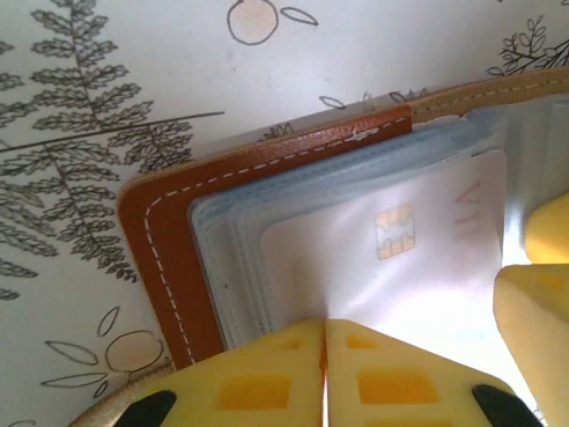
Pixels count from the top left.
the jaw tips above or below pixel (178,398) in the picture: Above.
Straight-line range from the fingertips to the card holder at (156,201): 2 in.
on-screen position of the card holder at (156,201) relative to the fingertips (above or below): Above.
